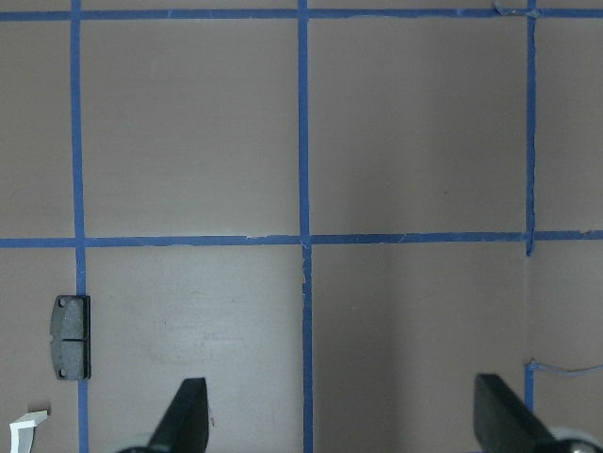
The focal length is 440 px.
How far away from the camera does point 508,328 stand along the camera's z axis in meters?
0.474

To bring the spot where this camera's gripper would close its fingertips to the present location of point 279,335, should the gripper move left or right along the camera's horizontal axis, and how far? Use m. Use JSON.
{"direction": "left", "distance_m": 0.039}

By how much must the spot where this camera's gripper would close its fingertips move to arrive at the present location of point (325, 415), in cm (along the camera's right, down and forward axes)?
(1.1, 14.5, 31.3)

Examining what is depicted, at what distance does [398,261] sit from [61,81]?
0.405 meters

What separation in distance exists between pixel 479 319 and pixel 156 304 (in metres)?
0.347

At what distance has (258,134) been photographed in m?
0.465

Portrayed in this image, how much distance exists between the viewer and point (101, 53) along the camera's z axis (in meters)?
0.461

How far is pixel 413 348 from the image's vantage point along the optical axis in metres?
0.473

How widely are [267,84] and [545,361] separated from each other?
42.5cm

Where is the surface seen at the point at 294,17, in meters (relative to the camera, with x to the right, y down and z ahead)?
(-0.010, -0.223, 0.463)

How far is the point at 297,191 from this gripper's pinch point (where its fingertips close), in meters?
0.323

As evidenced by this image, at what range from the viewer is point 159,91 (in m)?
0.463

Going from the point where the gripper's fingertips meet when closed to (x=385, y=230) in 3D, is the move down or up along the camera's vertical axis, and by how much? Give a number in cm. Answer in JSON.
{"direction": "up", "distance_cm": 5.5}

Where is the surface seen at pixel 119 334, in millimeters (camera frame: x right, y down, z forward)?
(-198, 114, 467)

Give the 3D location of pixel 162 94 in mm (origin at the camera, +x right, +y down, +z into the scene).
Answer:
(-150, -141, 463)

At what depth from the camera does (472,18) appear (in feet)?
1.528

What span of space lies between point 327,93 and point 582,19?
28.7 centimetres

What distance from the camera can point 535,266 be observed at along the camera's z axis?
1.553 feet

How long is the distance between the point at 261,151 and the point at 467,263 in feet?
0.829

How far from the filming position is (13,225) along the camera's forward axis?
0.463 m

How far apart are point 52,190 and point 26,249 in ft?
0.226

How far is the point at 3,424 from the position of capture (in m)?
0.467
